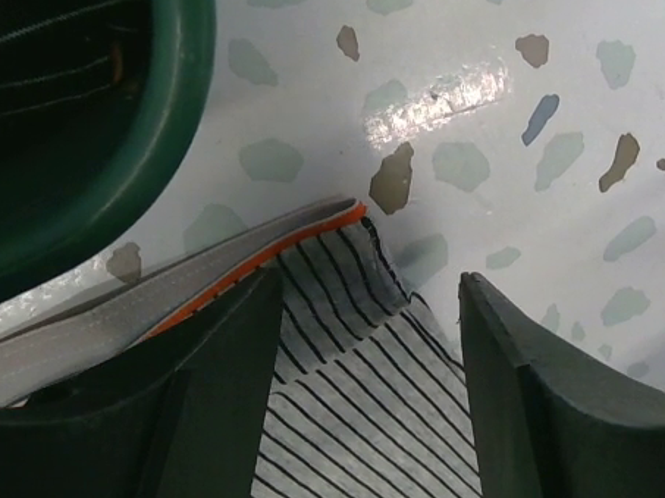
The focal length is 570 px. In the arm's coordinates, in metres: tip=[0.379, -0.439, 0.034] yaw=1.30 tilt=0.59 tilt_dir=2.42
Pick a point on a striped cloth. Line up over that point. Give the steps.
Striped cloth: pixel (367, 439)
Going straight down, the gripper lands at: (358, 260)
Gap right in the image ≈ 0.002 m
Gap up in the image ≈ -0.065 m
Image right, in the arm's axes = (cos(yaw), sin(yaw)) = (cos(1.30), sin(1.30)) = (0.267, 0.964)
Image up, in the arm's axes = (-sin(yaw), cos(yaw)) = (-0.964, 0.267)
Move = gap right × image right + gap up × image up = 0.002 × (0.267, 0.964) + (-0.065) × (-0.964, 0.267) = (0.063, -0.015) m
Goal = tip + move = (0.379, -0.439) + (0.063, -0.015) = (0.442, -0.454) m
Length of the move = √(0.063² + (-0.015)²) = 0.065 m
Lined up before the move (within 0.02 m)? 0.065 ≥ 0.02, so no
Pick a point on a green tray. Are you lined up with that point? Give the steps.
Green tray: pixel (21, 224)
Going straight down, the gripper lands at: (358, 260)
Gap right in the image ≈ -0.052 m
Gap up in the image ≈ 0.049 m
Image right, in the arm's axes = (cos(yaw), sin(yaw)) = (cos(1.30), sin(1.30)) = (0.267, 0.964)
Image up, in the arm's axes = (-sin(yaw), cos(yaw)) = (-0.964, 0.267)
Move = gap right × image right + gap up × image up = -0.052 × (0.267, 0.964) + 0.049 × (-0.964, 0.267) = (-0.061, -0.037) m
Goal = tip + move = (0.379, -0.439) + (-0.061, -0.037) = (0.318, -0.476) m
Length of the move = √((-0.061)² + (-0.037)²) = 0.071 m
Lined up (within 0.02 m)? 0.071 ≥ 0.02, so no
